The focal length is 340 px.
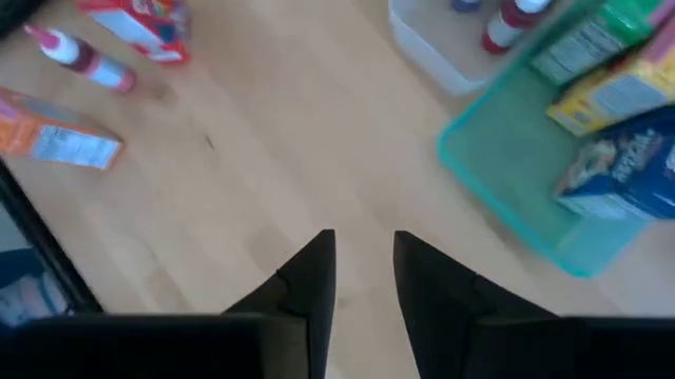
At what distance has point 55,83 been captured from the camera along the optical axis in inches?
17.38

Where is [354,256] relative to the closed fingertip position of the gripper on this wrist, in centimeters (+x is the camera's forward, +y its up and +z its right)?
(27.9, -5.9, 1.1)

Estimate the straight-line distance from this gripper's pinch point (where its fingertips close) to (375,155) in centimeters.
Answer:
29.2

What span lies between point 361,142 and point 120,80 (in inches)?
11.67

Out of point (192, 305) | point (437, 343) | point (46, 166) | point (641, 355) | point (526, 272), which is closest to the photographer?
point (641, 355)

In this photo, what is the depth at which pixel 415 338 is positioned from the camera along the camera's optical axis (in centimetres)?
8.7

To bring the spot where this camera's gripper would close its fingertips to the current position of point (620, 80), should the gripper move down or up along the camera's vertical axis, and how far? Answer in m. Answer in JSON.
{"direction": "up", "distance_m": 0.104}

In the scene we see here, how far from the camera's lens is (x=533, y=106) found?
378 millimetres

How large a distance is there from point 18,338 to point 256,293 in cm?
3.6

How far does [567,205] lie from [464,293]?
358 millimetres

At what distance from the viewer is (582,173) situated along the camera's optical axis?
33.0cm

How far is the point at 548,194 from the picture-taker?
1.215 feet

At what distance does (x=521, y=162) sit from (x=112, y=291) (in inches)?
19.87

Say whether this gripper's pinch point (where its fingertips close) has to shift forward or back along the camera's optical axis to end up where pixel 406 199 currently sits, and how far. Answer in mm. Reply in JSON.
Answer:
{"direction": "forward", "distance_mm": 277}

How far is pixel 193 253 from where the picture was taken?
408 mm

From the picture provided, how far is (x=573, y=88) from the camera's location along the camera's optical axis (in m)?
0.341

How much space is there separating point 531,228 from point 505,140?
0.330ft

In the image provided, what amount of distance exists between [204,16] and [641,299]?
592 millimetres

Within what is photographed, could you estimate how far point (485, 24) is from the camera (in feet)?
1.276

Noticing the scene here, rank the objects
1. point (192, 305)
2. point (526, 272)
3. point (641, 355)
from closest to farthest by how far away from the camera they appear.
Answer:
point (641, 355) → point (526, 272) → point (192, 305)

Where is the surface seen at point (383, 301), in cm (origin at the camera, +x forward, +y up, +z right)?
(38.2, -12.7, 5.3)

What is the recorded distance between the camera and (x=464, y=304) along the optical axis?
6.2 cm

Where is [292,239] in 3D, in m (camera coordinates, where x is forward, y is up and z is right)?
(0.396, -0.059, -0.050)

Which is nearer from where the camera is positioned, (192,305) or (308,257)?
(308,257)

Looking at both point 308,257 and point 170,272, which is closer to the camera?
point 308,257

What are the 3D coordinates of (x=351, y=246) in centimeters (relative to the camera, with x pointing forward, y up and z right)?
(38.9, -6.7, 1.8)

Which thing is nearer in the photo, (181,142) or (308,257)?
(308,257)
